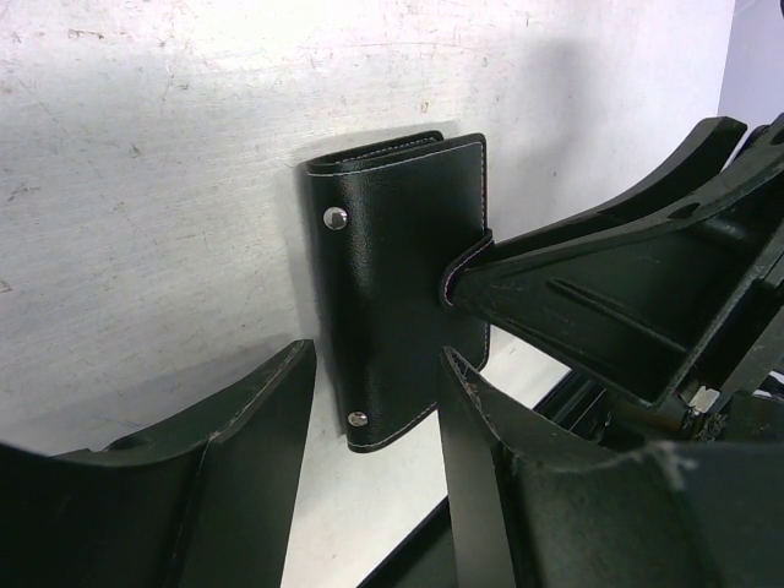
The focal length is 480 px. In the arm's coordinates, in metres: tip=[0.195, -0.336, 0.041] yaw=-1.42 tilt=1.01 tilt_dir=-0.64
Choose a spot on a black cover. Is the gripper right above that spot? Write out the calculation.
Black cover: pixel (412, 192)
Spot straight below the gripper: (339, 343)
Offset right in the image ≈ 0.024 m
Offset up in the image ≈ 0.048 m
Image right, in the arm's axes = (cos(yaw), sin(yaw)) = (cos(-1.42), sin(-1.42)) = (0.150, -0.989)
Image up, in the arm's axes = (-sin(yaw), cos(yaw)) = (0.989, 0.150)
Move = offset right · image right + offset up · image up = 0.024 · (0.150, -0.989) + 0.048 · (0.989, 0.150) = (0.051, -0.017) m
Target = tip + move = (0.195, -0.336) + (0.051, -0.017) = (0.246, -0.353) m
Distance to move = √(0.051² + (-0.017)²) = 0.054 m
Lined up (within 0.02 m)? 0.054 ≥ 0.02, so no
